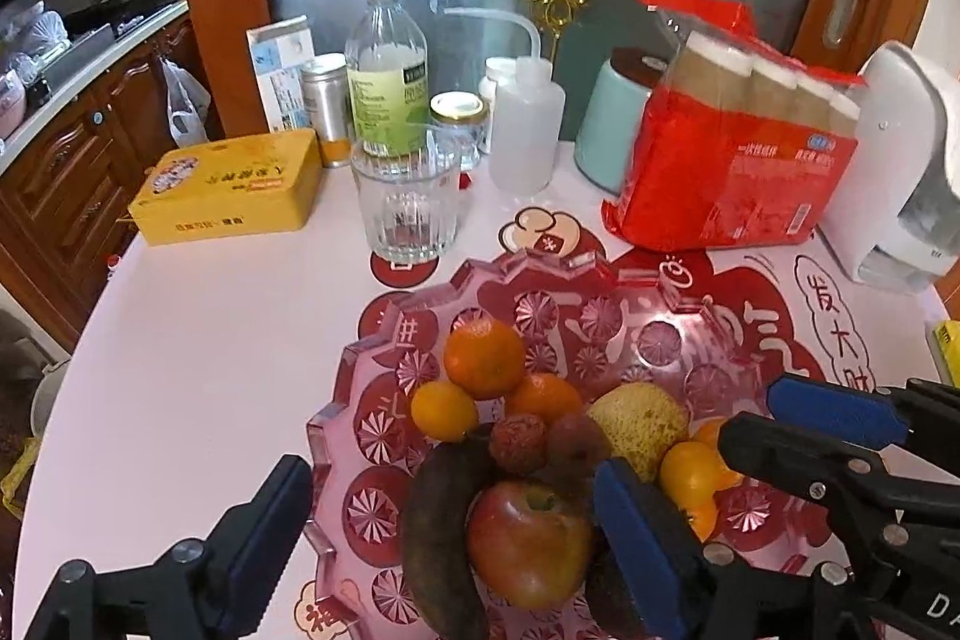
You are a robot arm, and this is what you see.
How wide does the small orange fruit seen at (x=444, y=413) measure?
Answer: 35 millimetres.
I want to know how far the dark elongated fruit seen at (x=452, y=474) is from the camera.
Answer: 215 millimetres.
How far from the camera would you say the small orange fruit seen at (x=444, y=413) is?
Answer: 227 millimetres.
